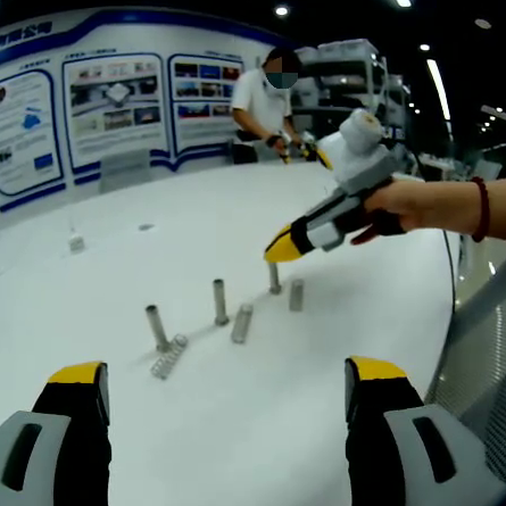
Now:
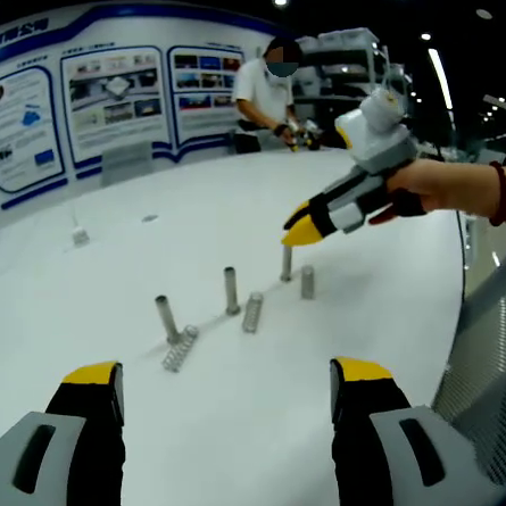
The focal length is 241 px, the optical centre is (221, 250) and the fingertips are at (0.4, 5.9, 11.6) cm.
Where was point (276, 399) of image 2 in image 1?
[264, 407]
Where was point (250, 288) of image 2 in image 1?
[240, 299]
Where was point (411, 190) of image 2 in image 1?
[389, 210]
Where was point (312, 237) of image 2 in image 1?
[292, 254]
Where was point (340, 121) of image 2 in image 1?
[321, 143]
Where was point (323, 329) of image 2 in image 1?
[311, 339]
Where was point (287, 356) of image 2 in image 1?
[274, 366]
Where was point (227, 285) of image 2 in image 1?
[216, 297]
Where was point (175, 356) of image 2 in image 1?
[164, 363]
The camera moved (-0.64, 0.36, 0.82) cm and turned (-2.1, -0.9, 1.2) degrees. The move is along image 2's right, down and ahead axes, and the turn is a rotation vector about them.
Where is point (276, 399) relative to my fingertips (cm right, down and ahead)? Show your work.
In image 1: (264, 407)
Lens distortion: too large to triangulate
Estimated depth ≈ 17.0 cm
Right of the camera ≈ 4.6 cm
Down from the camera ≈ 12.5 cm
From the fingertips = (right, down, depth) - fingertips = (4.6, 12.5, 17.0) - (0.4, 5.9, 11.6) = (4.2, 6.6, 5.4) cm
Between the fingers? no
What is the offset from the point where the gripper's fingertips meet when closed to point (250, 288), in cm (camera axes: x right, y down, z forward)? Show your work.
In image 1: (240, 299)
Lens distortion: small
Without the rotation = (240, 299) rotated by (2.1, 0.9, -1.2) degrees = (245, 289)
Shift in x = 245 - 250 = -5 px, too small to triangulate
Estimated depth ≈ 30.3 cm
Right of the camera = (x - centre x) * depth / focal length = (250 - 221) * 30.3 / 241 = 3.6 cm
Down from the camera = (y - centre y) * depth / focal length = (288 - 250) * 30.3 / 241 = 4.8 cm
From the fingertips = (right, down, depth) - fingertips = (3.6, 4.8, 30.3) - (0.4, 5.9, 11.6) = (3.2, -1.1, 18.7) cm
Between the fingers? no
